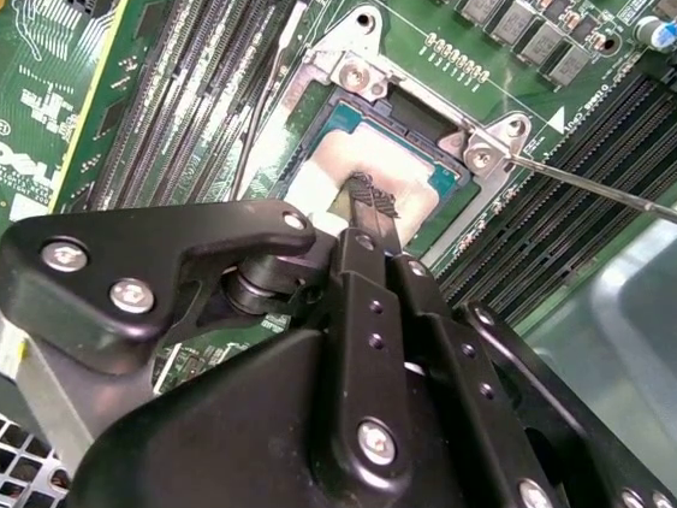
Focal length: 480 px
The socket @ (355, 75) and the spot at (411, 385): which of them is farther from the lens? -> The socket @ (355, 75) is the more distant one.
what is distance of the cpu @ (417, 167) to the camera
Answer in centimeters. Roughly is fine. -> It's 15 cm away.
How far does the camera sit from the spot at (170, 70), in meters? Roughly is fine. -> The spot at (170, 70) sits about 0.14 m away.
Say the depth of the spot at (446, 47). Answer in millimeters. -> The spot at (446, 47) sits about 135 mm away.
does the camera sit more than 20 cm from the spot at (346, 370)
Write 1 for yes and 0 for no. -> 0
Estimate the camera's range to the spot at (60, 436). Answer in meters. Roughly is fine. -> The depth is 0.06 m.
